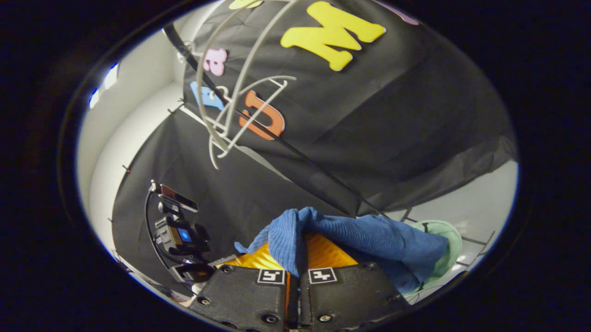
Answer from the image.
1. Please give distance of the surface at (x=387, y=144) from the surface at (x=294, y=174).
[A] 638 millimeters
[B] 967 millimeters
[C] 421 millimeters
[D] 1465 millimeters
A
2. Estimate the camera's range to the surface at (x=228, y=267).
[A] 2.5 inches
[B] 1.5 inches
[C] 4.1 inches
A
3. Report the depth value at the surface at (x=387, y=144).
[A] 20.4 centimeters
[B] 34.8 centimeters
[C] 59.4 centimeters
C
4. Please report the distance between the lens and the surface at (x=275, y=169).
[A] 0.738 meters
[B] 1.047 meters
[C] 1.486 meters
B
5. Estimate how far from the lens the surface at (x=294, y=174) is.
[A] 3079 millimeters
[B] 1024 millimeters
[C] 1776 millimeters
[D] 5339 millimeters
B
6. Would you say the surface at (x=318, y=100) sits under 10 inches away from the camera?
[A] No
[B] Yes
A
